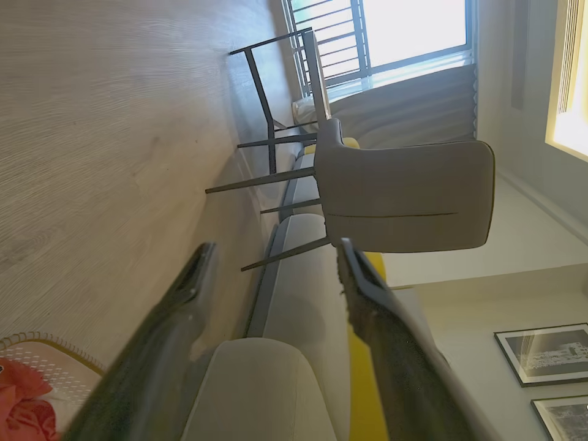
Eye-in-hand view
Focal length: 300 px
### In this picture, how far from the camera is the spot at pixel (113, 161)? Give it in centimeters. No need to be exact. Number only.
69

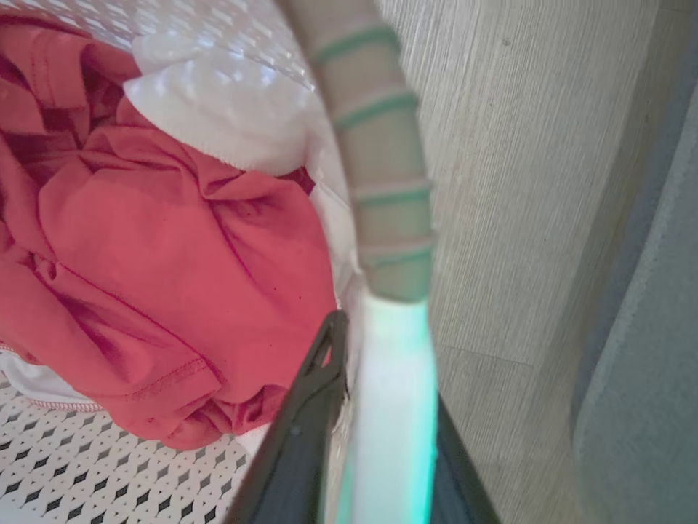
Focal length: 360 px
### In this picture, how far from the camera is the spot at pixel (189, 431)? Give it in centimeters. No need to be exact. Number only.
19

